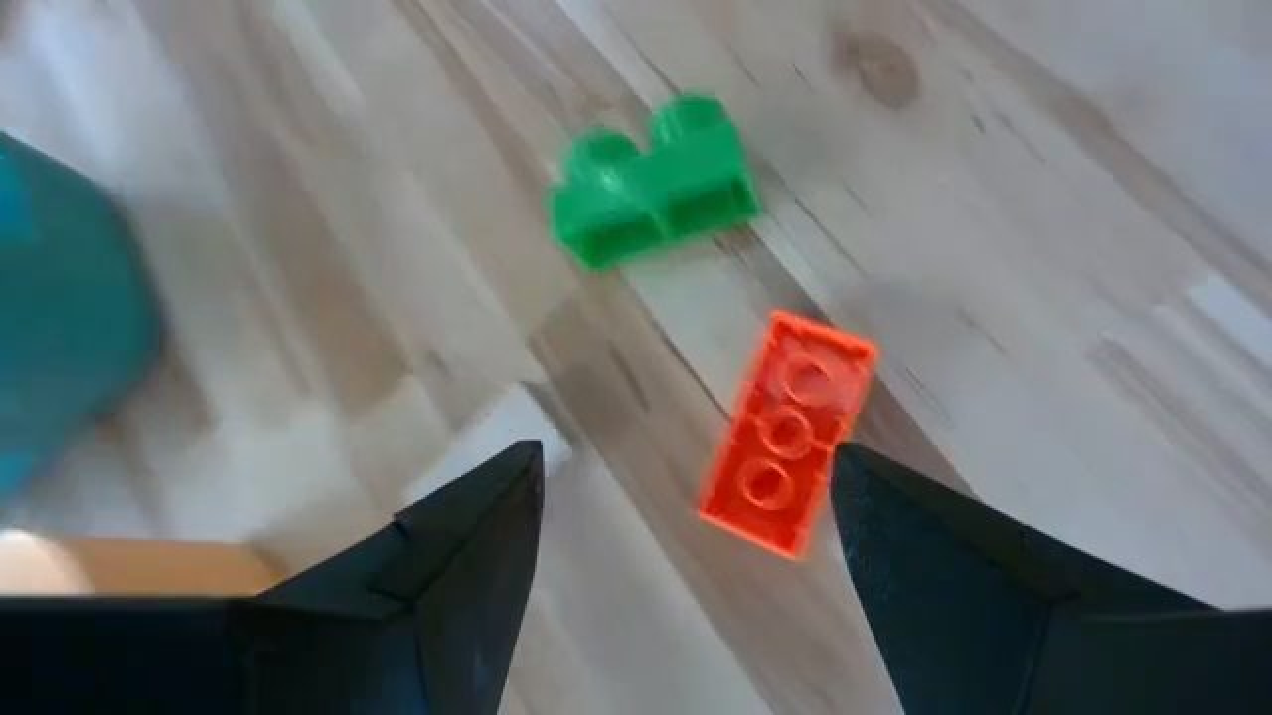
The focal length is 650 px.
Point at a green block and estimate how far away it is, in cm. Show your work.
Location: (652, 181)
Edges: (549, 214), (745, 148)
Size in pixels = sqrt((745 - 549)**2 + (214 - 148)**2) = 207 px
Physical size ~ 6.4 cm
Depth = focal length * physical size / size in pixels = 650 * 6.4 / 207 = 20.1 cm
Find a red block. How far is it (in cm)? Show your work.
Location: (786, 431)
Edges: (746, 538), (827, 327)
Size in pixels = sqrt((827 - 746)**2 + (538 - 327)**2) = 226 px
Physical size ~ 6.4 cm
Depth = focal length * physical size / size in pixels = 650 * 6.4 / 226 = 18.4 cm
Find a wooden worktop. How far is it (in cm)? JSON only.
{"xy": [1034, 257], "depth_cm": 18.8}
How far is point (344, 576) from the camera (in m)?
0.06
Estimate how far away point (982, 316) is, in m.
0.19
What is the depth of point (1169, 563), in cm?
16.7
